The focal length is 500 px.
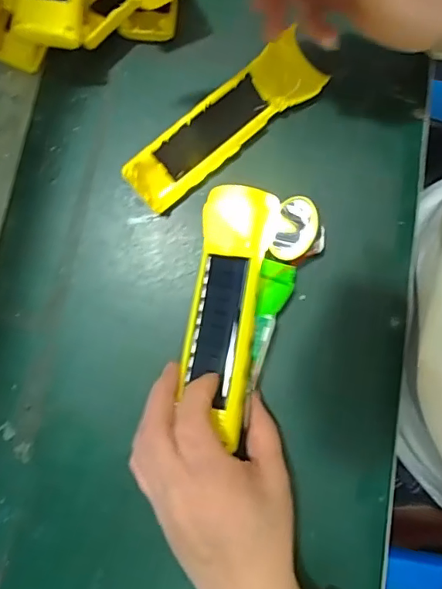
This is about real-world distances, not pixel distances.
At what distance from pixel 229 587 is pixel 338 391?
13.6 cm

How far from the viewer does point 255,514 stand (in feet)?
0.94

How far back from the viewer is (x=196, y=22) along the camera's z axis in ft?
1.19

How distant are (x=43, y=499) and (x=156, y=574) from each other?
0.09 meters

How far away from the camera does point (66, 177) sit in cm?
36.9

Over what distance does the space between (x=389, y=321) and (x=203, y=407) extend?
0.15 m

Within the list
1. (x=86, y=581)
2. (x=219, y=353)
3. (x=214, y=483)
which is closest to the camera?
(x=214, y=483)

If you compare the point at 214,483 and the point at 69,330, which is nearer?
the point at 214,483

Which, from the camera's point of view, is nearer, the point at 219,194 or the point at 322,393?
the point at 219,194

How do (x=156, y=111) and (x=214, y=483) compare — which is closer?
(x=214, y=483)

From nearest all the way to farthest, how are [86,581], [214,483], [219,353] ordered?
[214,483], [219,353], [86,581]

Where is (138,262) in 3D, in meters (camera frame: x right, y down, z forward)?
(-0.060, -0.027, 0.372)

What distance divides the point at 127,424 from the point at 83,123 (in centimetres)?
22.2

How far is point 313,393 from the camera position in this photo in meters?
0.37

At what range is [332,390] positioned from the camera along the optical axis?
36.6 cm

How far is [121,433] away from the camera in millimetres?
371

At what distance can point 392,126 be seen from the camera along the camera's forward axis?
36.6 cm

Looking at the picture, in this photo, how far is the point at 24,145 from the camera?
1.205ft

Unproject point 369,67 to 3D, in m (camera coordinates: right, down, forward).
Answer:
(0.113, -0.174, 0.357)

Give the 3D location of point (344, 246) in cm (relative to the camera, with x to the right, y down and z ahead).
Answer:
(9.0, -3.7, 36.4)

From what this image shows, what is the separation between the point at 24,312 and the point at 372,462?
0.26m

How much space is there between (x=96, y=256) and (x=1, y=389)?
108 millimetres

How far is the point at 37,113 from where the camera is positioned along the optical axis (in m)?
0.37
